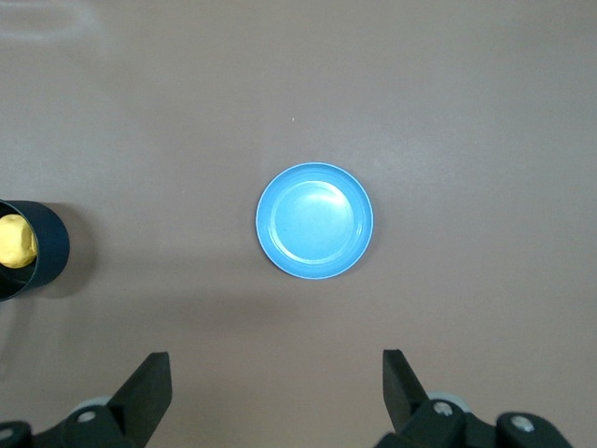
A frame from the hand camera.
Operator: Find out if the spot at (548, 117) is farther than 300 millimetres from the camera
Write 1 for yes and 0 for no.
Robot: 1
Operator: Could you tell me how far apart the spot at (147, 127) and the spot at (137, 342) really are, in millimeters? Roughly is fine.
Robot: roughly 389 millimetres
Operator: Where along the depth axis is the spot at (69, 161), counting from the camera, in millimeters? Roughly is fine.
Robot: roughly 642 millimetres
